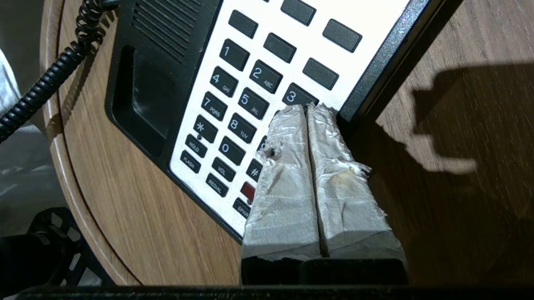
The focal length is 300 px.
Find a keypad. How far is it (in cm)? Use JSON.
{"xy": [266, 76], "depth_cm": 13.6}
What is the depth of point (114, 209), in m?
0.272
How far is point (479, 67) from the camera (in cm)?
13.7
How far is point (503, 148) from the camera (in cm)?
13.7
